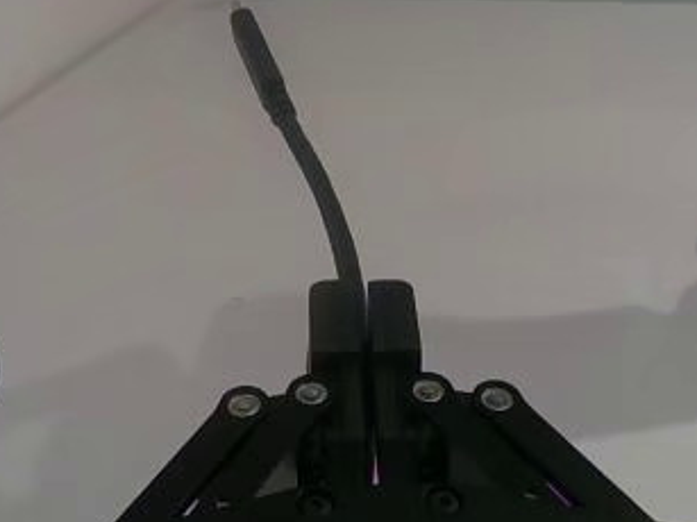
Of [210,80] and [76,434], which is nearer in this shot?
[76,434]

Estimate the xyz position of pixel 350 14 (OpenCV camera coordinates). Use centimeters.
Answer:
(0.2, -20.3, 72.6)

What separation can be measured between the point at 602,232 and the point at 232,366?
0.180 metres

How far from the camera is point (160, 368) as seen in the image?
38.1cm

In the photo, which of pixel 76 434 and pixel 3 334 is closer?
pixel 76 434

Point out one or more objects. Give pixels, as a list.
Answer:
- data cable (332, 216)

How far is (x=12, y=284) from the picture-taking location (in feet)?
1.481

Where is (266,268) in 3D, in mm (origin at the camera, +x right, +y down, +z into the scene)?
(-40, 3, 432)

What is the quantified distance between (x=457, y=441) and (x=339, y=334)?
31 mm

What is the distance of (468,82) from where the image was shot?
1.896ft

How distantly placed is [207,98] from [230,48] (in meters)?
0.094

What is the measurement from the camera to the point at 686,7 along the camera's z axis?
2.101ft

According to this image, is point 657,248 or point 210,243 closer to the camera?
point 657,248

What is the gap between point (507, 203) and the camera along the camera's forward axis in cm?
44.9

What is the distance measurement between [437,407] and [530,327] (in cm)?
22.9

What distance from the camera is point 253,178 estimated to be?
0.512 metres

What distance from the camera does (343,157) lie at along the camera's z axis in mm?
514

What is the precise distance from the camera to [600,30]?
24.56 inches
